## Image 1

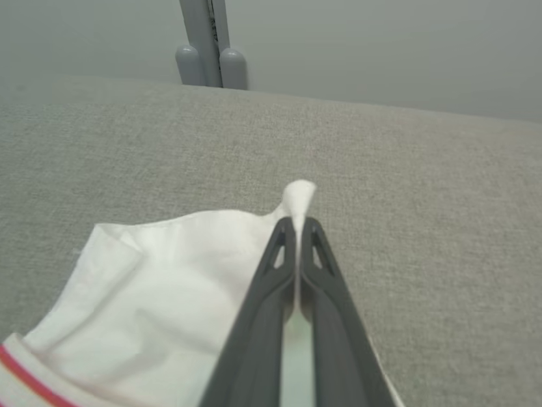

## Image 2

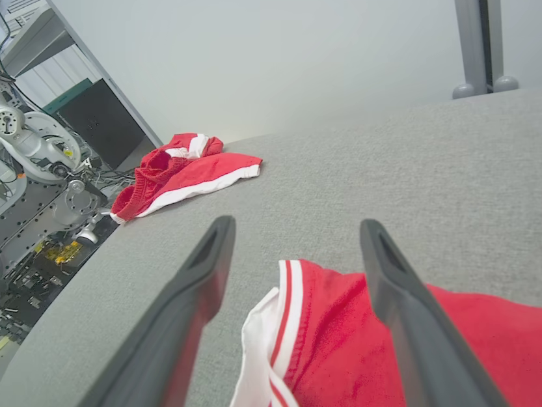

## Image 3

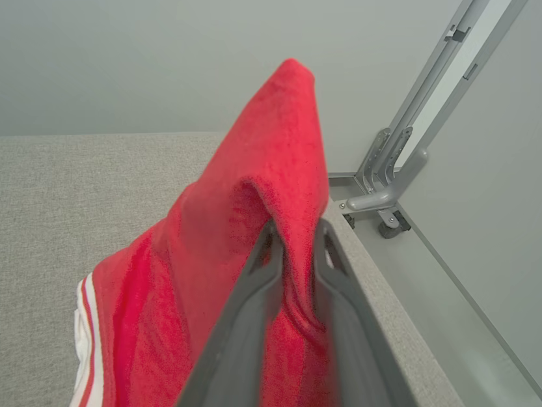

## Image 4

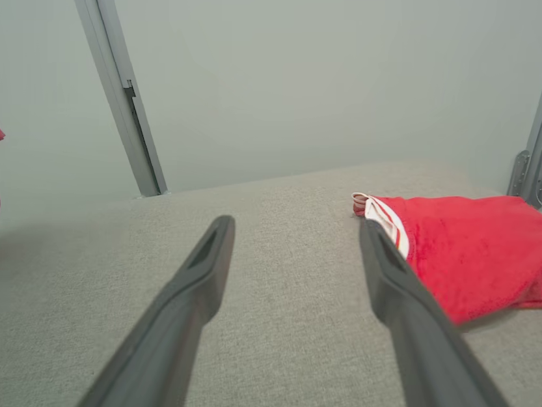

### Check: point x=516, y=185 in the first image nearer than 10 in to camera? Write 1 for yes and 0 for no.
1

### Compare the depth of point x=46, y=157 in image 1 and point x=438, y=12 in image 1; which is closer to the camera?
Point x=46, y=157 in image 1.

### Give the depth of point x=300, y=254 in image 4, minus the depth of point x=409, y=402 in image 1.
7.7 in.

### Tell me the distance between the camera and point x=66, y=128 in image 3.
Roughly 23.3 in.

